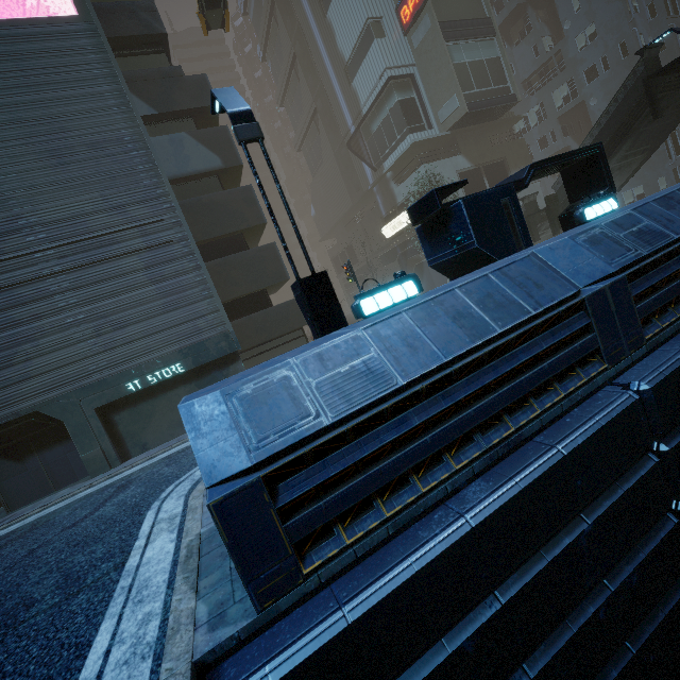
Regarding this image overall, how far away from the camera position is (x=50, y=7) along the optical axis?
27.5m

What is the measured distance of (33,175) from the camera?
11.4 m

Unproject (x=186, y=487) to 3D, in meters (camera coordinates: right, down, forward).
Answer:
(-3.29, 3.15, 7.29)

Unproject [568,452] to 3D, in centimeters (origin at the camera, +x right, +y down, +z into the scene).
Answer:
(273, 133, 405)

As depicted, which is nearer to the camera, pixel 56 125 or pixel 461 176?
pixel 56 125

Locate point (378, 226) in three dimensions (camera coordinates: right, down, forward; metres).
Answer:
(4.07, -11.87, 35.66)

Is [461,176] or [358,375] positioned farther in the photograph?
[461,176]

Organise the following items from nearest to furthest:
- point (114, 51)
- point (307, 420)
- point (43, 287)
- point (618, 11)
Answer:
point (307, 420) → point (43, 287) → point (114, 51) → point (618, 11)

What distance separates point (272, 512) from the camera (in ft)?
10.6

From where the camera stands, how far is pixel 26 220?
37.0ft

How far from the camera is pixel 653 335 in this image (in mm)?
5566

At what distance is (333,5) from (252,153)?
55448mm

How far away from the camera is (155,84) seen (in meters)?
15.6

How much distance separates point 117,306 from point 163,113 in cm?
995

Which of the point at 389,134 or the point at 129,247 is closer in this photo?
the point at 129,247

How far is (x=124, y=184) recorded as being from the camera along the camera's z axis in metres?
12.3

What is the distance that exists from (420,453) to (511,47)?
169 ft

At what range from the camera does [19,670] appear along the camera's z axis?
369cm

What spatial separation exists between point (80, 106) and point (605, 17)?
41.6 meters

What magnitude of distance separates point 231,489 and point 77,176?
545 inches

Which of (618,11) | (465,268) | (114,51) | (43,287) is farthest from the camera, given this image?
(618,11)

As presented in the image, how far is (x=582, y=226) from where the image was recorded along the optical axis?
267 inches

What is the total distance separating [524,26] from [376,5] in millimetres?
20976
